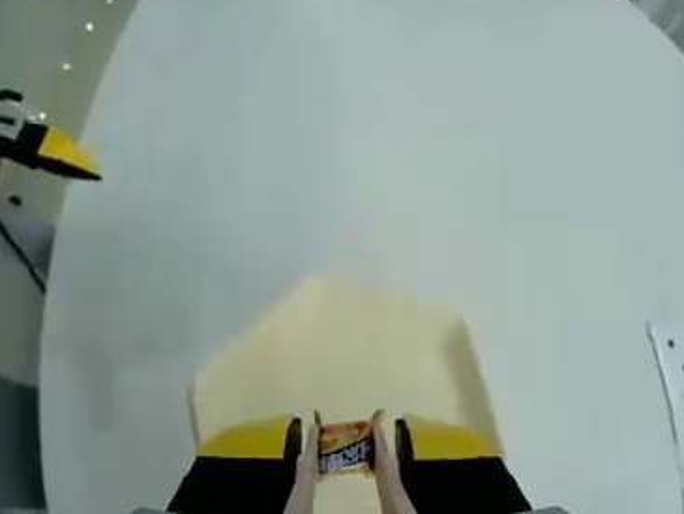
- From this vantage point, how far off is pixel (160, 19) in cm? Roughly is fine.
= 52
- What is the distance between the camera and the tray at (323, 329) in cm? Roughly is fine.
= 29
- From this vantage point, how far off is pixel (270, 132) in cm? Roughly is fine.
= 40
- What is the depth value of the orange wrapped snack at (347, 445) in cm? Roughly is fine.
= 11
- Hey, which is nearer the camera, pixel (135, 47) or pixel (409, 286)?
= pixel (409, 286)
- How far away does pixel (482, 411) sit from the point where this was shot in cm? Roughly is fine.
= 25
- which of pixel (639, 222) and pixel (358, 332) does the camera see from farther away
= pixel (639, 222)
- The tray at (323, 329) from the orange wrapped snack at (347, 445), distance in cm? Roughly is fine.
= 19
